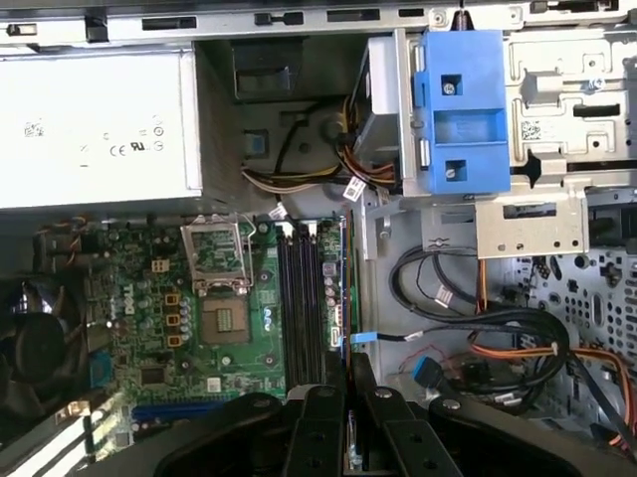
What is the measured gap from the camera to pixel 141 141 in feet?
0.670

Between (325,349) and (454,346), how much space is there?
0.120m

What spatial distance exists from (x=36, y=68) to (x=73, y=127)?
3.6 cm

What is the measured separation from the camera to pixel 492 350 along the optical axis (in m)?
0.317

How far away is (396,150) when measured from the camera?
0.991 ft

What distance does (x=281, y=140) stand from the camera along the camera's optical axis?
357 mm

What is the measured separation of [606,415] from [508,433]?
218 mm

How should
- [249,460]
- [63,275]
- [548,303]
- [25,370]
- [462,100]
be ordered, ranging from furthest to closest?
[548,303]
[63,275]
[25,370]
[462,100]
[249,460]

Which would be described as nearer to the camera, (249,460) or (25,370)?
(249,460)

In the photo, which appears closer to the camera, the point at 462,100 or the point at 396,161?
the point at 462,100

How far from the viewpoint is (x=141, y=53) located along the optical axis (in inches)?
7.98

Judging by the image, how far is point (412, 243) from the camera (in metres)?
0.364

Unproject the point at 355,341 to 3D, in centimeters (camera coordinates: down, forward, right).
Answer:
(8.4, 33.6, 3.1)

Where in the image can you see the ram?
[347,288]

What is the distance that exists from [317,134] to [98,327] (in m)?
0.259

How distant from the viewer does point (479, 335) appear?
0.355m

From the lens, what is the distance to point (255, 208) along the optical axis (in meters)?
0.357

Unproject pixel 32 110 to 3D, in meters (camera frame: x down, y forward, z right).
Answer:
(-0.069, 0.203, -0.150)
